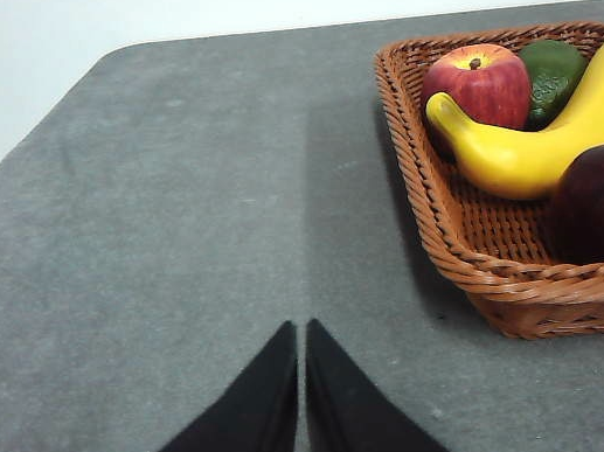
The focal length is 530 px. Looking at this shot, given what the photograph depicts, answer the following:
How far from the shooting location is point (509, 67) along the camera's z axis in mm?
329

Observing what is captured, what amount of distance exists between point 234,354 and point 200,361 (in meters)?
0.02

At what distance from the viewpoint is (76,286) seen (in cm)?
31.6

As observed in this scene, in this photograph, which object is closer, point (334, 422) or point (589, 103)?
point (334, 422)

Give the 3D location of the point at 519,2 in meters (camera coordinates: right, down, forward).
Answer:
(0.280, -0.288, 0.679)

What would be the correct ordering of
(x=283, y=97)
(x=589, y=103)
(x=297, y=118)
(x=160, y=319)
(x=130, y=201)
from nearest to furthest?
(x=160, y=319), (x=589, y=103), (x=130, y=201), (x=297, y=118), (x=283, y=97)

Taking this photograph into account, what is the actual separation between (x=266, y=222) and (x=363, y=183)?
3.04 inches

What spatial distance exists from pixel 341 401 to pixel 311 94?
45.4 cm

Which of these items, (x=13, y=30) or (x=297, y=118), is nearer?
(x=297, y=118)

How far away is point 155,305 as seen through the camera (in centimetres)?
29.7

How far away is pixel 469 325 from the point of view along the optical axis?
0.869 ft

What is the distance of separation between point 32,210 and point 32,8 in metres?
0.41

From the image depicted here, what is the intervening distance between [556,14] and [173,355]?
61.3 cm

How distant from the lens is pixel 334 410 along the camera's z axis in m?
0.08

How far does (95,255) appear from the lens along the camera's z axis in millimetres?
338

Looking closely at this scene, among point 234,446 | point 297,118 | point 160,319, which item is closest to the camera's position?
point 234,446

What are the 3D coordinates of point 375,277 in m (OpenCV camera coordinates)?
(0.041, 0.029, 0.299)

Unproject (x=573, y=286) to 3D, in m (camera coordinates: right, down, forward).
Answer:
(0.101, 0.023, 0.200)

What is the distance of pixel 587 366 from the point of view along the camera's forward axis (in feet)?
0.79

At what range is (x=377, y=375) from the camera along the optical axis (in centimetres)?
24.7

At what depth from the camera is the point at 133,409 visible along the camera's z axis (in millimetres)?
245

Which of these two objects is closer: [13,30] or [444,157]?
[444,157]

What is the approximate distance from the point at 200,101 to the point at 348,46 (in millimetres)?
201
